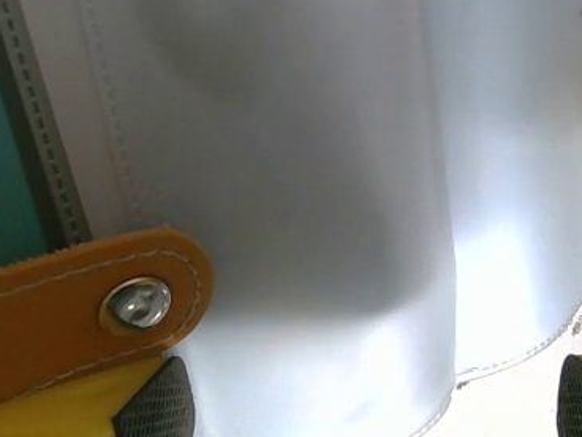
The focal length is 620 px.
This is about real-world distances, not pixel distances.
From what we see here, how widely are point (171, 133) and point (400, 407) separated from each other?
68mm

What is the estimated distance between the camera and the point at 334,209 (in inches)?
3.88

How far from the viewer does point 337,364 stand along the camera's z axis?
10.9 cm

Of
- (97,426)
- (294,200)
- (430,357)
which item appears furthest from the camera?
(430,357)

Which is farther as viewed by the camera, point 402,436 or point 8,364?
point 402,436

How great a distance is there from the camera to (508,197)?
122 millimetres

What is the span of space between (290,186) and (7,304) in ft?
0.132

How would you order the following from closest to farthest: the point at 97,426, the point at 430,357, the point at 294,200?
the point at 97,426
the point at 294,200
the point at 430,357

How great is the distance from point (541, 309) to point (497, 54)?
6.3 cm

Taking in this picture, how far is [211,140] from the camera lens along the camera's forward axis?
0.089m

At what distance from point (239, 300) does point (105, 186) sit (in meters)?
0.027

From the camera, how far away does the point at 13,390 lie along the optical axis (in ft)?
0.280

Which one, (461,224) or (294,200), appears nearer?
(294,200)

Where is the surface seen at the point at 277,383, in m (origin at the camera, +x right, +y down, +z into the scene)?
(-0.002, 0.027, 0.106)

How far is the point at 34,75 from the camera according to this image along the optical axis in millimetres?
80

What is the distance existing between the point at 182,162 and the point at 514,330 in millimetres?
90

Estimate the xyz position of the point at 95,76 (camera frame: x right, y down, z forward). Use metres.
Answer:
(-0.025, -0.019, 0.082)

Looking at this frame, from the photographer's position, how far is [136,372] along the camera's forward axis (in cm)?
8.9

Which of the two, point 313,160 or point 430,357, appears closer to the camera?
point 313,160

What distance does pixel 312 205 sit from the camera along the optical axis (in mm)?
97

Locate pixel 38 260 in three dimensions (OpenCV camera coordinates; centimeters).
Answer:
(-3.1, 0.5, 8.1)

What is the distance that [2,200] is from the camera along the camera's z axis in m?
0.083
